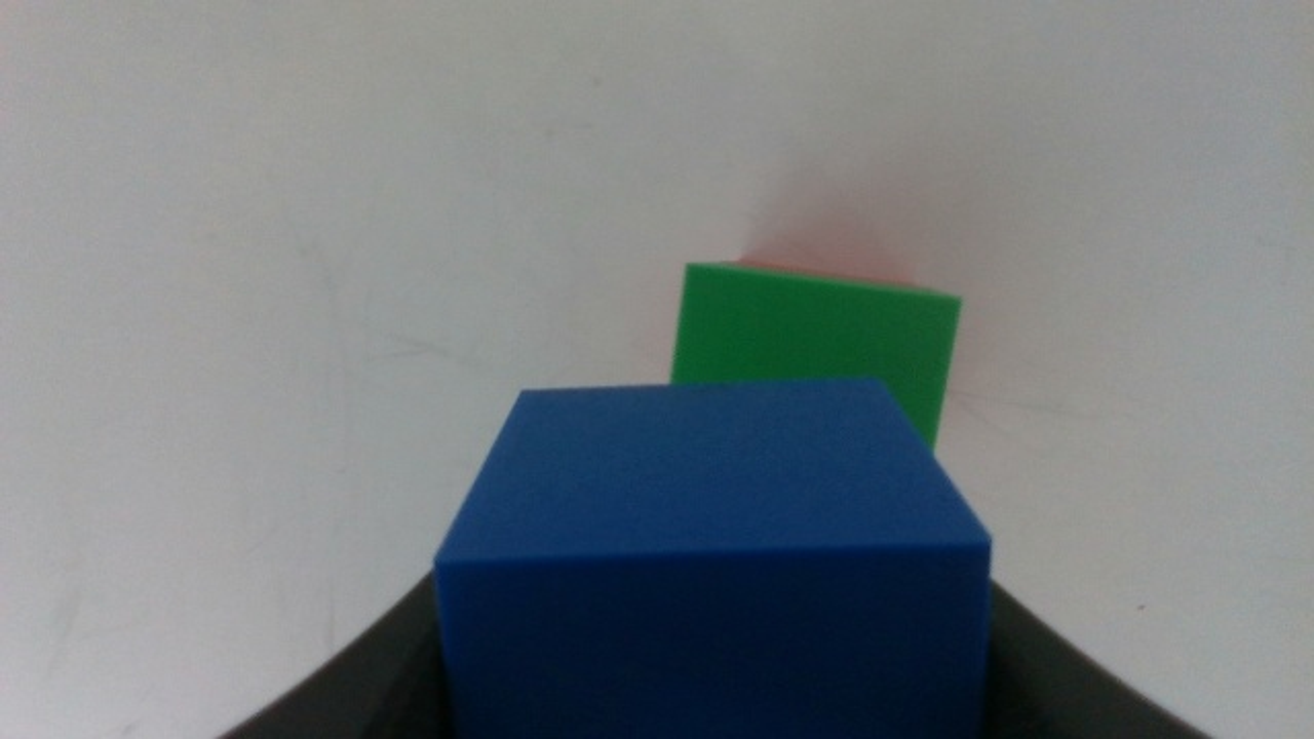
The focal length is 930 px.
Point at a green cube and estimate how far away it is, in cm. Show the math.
Position in the image: (777, 325)
Edges: (681, 317), (946, 370)
Apparent span = sqrt((946 - 681)**2 + (370 - 317)**2) = 270 px
Physical span ~ 5.3 cm
Depth = focal length * physical span / apparent span = 930 * 5.3 / 270 = 18.3 cm
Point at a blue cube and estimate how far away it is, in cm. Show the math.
Position in the image: (713, 557)
Edges: (436, 559), (988, 559)
Apparent span = 988 - 436 = 552 px
Physical span ~ 5.4 cm
Depth = focal length * physical span / apparent span = 930 * 5.4 / 552 = 9.1 cm
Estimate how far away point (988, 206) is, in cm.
25.4
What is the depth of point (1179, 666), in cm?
25.9
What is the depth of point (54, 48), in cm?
26.3
